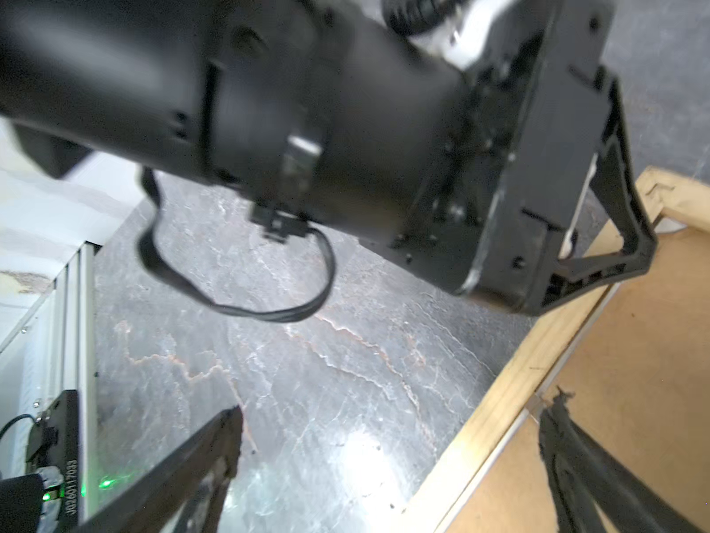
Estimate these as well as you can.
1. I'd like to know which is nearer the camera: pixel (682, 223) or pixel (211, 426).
pixel (211, 426)
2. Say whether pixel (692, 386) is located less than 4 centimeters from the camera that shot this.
no
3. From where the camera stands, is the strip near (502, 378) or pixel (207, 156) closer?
pixel (207, 156)
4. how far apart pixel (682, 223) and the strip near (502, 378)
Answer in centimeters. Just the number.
10.1
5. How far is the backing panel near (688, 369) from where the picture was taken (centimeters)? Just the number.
10.4
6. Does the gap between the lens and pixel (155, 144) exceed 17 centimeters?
no
